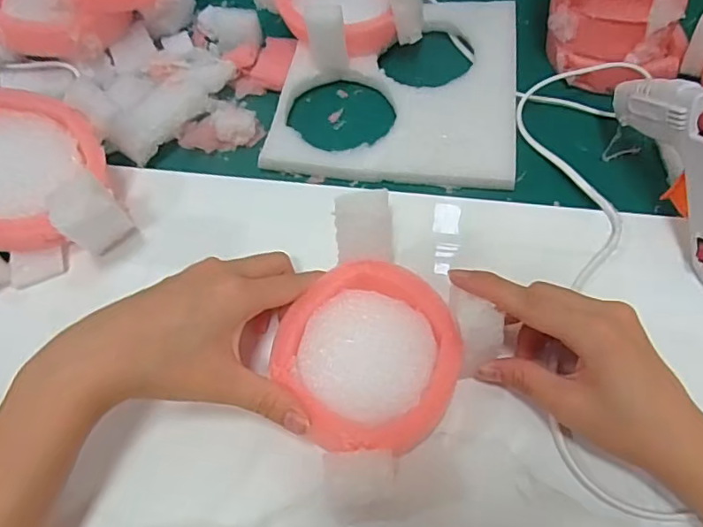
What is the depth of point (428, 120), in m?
0.43
